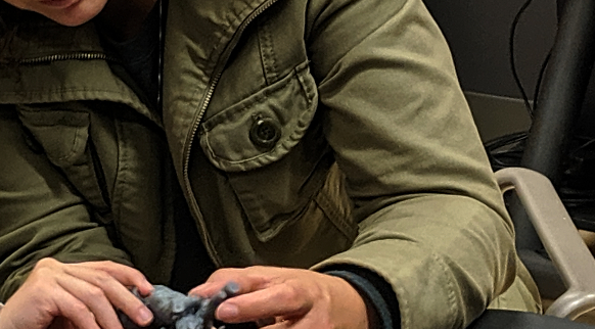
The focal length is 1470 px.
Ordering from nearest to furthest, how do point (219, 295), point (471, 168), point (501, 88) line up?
point (219, 295) < point (471, 168) < point (501, 88)

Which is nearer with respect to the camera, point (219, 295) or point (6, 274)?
point (219, 295)

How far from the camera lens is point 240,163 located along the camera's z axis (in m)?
1.25

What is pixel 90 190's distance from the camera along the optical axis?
131 centimetres

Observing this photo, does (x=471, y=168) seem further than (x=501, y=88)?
No

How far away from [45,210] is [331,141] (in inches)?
10.7

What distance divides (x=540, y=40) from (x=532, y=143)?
0.66 meters

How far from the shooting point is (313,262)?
4.51 ft

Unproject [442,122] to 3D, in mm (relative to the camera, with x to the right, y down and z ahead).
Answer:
(117, -34, 1199)

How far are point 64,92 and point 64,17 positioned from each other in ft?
0.29

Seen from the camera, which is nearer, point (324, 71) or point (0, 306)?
point (0, 306)

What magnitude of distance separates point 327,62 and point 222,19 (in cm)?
9

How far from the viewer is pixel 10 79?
1.25 m

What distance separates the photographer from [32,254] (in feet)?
4.25

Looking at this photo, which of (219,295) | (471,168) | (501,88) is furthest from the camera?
(501,88)

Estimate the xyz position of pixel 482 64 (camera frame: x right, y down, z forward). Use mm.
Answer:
(395, -214, 3174)

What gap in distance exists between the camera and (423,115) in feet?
3.91

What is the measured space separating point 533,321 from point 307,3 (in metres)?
0.33

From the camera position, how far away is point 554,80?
2.47 meters

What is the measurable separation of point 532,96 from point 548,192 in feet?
5.65

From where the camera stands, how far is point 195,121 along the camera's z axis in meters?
1.23

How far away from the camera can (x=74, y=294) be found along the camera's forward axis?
94 cm

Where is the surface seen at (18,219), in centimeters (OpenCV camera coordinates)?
(-25, 5, 131)
